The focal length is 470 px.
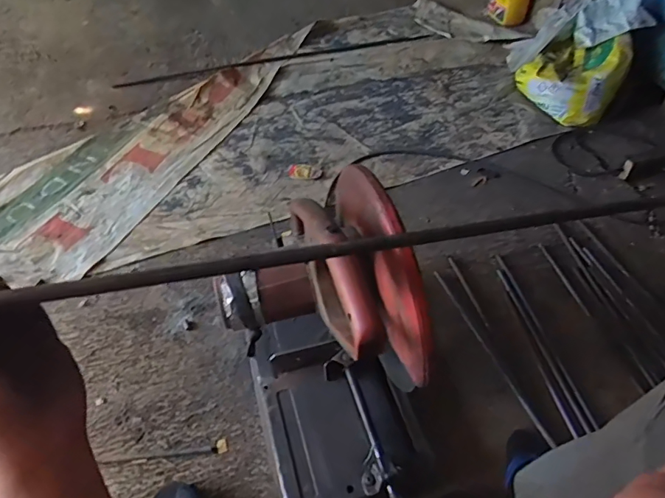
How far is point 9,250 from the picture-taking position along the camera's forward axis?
116.9cm

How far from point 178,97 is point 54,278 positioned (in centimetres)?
78.4

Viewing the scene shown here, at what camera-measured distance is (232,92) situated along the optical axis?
163.0 centimetres

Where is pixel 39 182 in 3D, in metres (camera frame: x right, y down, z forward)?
(-0.850, -0.193, 1.356)

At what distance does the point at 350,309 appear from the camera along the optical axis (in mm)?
480

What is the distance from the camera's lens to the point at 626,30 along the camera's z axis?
1406 mm

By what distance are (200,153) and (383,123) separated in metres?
0.59

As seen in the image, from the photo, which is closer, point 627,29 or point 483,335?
point 483,335

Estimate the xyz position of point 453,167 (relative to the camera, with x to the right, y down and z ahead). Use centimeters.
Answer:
(34.5, -23.3, 133.8)

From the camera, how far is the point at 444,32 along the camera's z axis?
1908 mm

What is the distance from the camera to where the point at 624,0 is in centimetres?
139.9

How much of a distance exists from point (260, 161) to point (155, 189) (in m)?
0.31

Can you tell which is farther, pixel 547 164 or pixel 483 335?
pixel 547 164

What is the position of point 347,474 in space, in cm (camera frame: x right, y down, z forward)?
(2.4, 36.4, 75.4)

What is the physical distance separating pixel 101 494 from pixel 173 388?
65.6 cm

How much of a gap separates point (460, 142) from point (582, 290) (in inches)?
22.89

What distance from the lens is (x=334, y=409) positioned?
82.3 cm

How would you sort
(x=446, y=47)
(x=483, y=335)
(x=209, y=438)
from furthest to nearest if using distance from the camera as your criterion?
(x=446, y=47), (x=483, y=335), (x=209, y=438)

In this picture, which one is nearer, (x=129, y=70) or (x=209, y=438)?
(x=209, y=438)

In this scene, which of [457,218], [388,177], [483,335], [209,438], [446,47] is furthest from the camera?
[446,47]

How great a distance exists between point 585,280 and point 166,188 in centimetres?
110.0

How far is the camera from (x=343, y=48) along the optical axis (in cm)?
183.1

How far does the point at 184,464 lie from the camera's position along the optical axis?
0.83m
